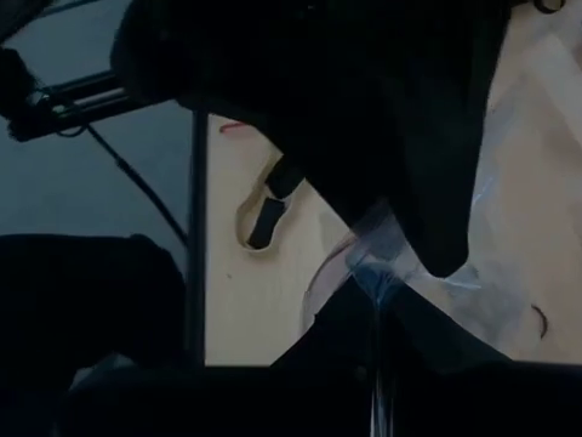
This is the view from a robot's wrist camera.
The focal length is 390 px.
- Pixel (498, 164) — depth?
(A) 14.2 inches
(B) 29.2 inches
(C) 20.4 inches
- (A)
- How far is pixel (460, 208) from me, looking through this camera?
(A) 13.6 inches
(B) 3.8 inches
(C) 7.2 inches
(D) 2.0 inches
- (B)
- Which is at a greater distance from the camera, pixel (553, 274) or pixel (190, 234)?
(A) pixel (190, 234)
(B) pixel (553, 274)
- (A)
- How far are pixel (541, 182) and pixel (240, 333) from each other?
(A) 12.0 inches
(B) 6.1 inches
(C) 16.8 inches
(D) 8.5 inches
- (A)
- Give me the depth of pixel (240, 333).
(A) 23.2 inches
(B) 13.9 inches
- (B)
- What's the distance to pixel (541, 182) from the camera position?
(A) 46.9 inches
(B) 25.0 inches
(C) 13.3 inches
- (C)
